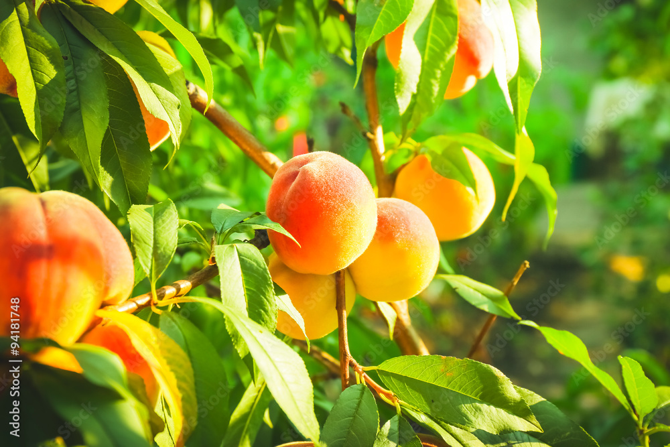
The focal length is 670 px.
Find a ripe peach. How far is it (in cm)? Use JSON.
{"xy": [321, 212], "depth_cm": 39.9}
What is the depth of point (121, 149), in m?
0.38
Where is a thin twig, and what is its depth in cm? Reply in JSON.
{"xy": [178, 284], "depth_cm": 36.8}
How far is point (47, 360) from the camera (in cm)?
30.2
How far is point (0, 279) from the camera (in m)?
0.31
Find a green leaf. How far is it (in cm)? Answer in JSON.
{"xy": [459, 393], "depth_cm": 39.1}
